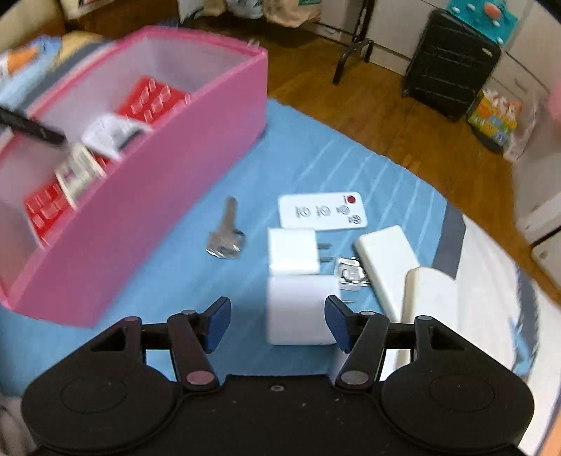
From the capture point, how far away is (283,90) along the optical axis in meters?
0.96

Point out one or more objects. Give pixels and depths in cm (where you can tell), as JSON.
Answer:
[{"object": "pink box", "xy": [147, 196], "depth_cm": 17.9}, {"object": "blue bedcover", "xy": [315, 158], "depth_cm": 27.3}, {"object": "small clear packet", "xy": [349, 275]}, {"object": "flat white card remote", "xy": [322, 210], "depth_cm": 23.9}, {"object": "silver key", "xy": [224, 233], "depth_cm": 22.8}, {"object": "white power bank", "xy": [387, 263], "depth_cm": 20.8}]

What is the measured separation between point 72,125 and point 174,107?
0.466 feet

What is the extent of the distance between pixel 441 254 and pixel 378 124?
2.905 feet

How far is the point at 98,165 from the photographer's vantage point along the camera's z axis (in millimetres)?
227

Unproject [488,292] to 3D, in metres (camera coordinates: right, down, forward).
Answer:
(0.228, 0.054, 0.212)

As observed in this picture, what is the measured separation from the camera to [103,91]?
0.24 meters

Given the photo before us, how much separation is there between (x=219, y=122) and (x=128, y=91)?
0.20 meters

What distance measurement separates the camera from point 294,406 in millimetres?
48

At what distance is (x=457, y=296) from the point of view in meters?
0.18

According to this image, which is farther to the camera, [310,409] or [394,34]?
[394,34]

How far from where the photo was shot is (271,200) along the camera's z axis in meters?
0.24

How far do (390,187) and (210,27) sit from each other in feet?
5.49

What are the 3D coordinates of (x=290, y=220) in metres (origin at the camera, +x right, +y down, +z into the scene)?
(0.011, -0.020, 0.232)

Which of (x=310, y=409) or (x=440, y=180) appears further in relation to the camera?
(x=440, y=180)

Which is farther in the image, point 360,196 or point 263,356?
point 360,196

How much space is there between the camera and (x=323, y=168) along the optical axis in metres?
0.27

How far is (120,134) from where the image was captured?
246 mm
